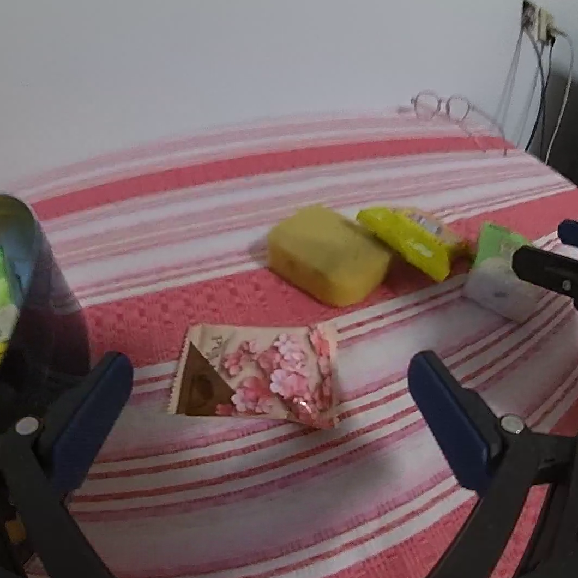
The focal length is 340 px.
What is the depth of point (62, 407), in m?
0.070
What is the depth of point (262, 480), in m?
0.117
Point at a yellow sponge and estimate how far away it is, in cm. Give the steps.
Position in the image: (316, 248)
Endpoints: (277, 224), (376, 285)
Apparent size = sqrt((376 - 277)^2 + (285 - 224)^2) = 116 px
Physical size ≈ 7.1 cm
Depth = focal length * physical size / apparent size = 340 * 7.1 / 116 = 20.8 cm
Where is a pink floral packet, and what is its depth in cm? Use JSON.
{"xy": [244, 372], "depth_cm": 13.8}
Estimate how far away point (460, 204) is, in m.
0.275
